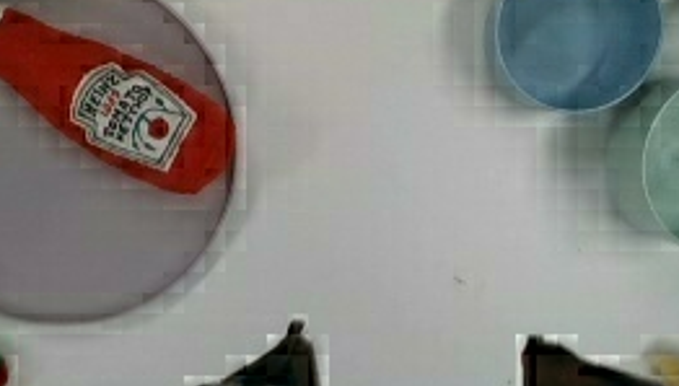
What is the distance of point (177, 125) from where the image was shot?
49.1 centimetres

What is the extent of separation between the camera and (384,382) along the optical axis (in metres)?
0.57

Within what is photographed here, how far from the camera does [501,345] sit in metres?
0.58

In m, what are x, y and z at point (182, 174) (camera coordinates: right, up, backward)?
(-0.100, 0.012, -0.501)

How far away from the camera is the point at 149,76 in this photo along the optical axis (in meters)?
0.49

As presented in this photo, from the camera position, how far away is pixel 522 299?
1.909 ft

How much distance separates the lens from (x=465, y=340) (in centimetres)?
57.5

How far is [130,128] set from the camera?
486mm

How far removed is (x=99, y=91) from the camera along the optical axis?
48.6 centimetres

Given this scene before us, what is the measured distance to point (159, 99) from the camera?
0.49 metres
